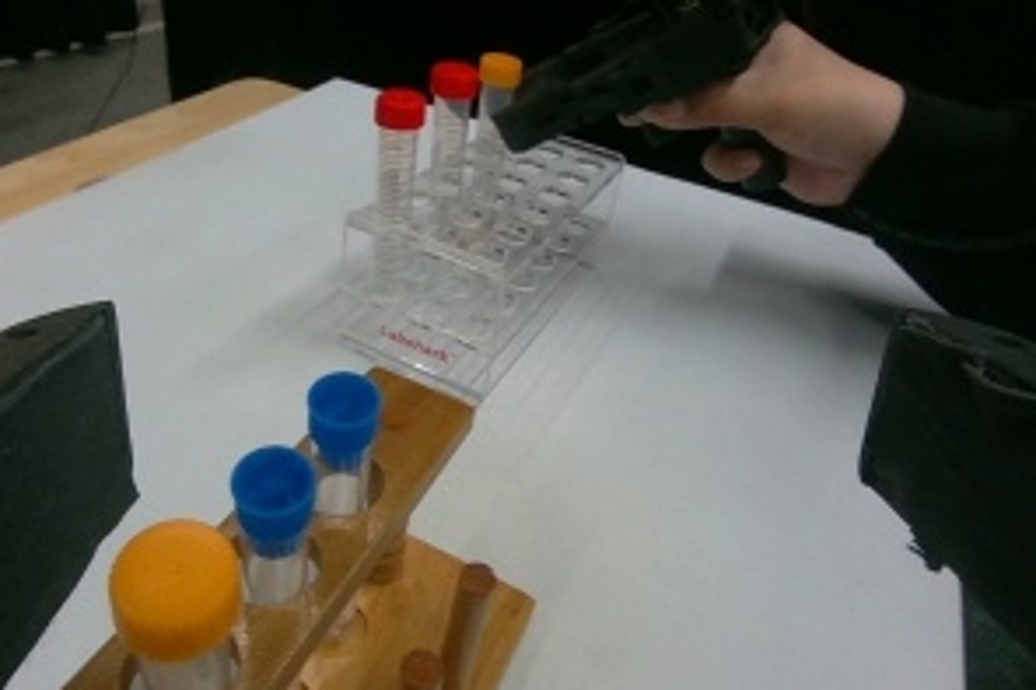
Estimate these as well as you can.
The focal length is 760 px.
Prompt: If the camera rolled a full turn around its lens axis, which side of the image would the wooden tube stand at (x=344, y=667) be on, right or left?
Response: left

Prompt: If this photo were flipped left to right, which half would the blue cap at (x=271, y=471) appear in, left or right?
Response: right

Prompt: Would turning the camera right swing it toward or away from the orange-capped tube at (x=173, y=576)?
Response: away from

